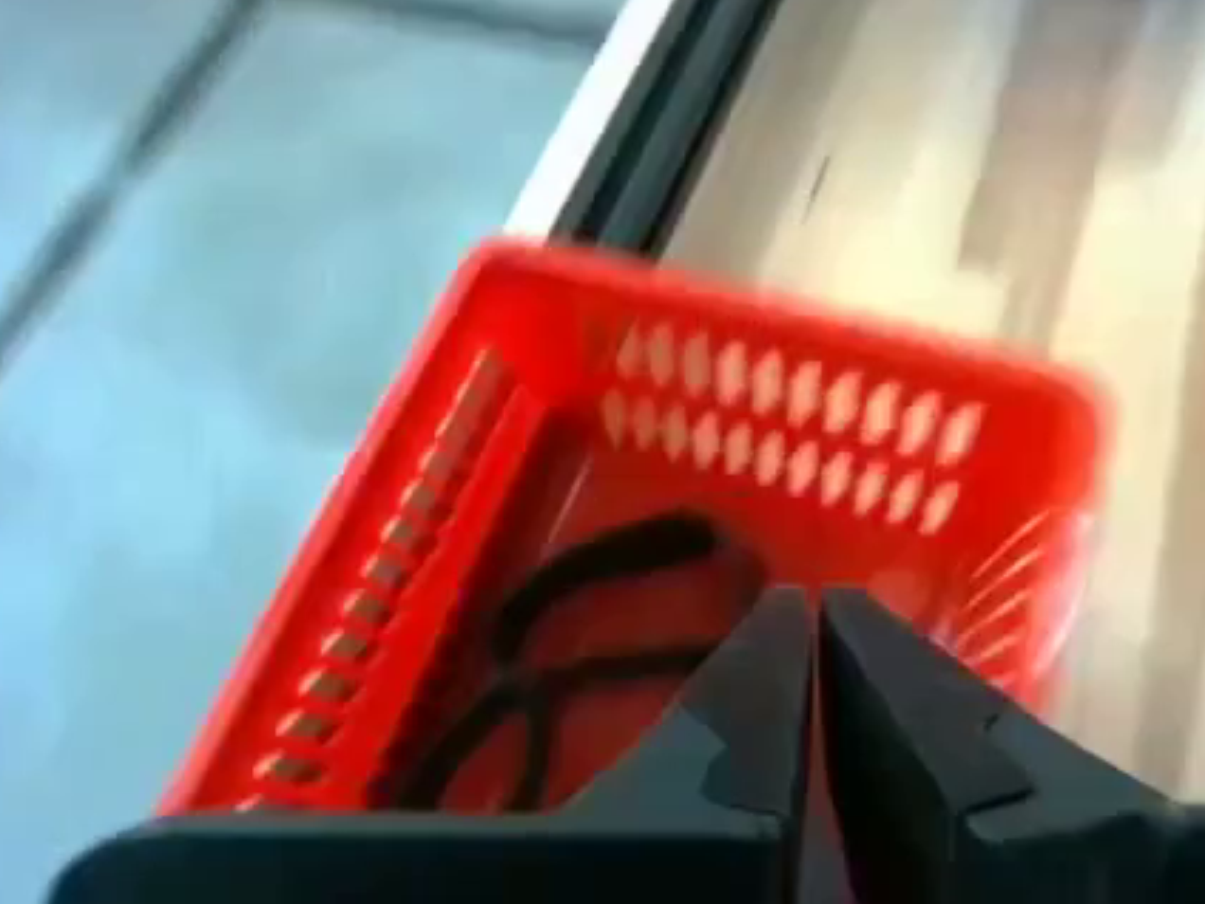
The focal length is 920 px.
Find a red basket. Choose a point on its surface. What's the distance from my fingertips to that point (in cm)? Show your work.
Where the fingertips would meet: pixel (821, 632), depth ≈ 11.0 cm
Red basket: pixel (626, 390), depth ≈ 18.3 cm
Ahead = object depth - fingertip depth = 18.3 - 11.0 = 7.3 cm
Right of the fingertips ≈ -3.2 cm
Down from the fingertips ≈ -3.5 cm
Distance = √(ahead² + right² + down²) = √(7.3² + (-3.2)² + (-3.5)²) = 8.7 cm
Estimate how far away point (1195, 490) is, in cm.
18.8
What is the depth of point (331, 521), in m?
0.145
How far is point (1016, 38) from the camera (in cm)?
24.2
